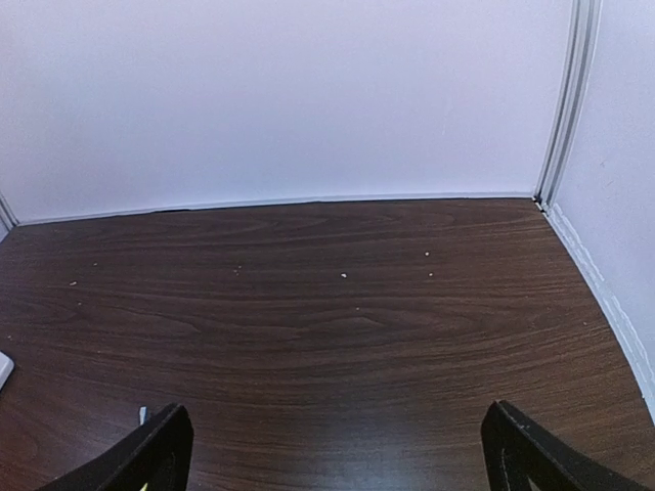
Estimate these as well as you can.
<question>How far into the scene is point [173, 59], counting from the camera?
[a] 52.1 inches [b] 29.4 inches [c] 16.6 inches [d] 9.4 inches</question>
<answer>[c]</answer>
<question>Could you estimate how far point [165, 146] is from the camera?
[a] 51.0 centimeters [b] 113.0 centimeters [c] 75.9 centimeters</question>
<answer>[a]</answer>
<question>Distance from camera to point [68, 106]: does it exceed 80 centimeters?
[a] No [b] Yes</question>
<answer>[a]</answer>
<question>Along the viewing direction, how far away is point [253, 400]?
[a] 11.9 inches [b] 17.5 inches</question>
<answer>[a]</answer>
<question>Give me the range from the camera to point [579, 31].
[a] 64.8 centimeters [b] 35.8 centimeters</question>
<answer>[b]</answer>
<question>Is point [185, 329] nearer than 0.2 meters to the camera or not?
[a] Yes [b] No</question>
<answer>[b]</answer>
